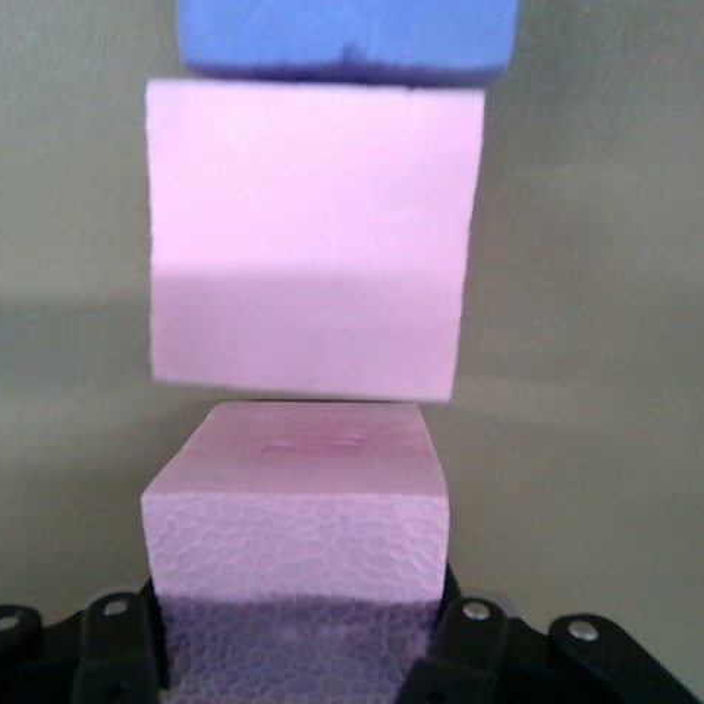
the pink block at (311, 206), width 6 centimetres.
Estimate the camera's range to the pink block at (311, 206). 10 centimetres.
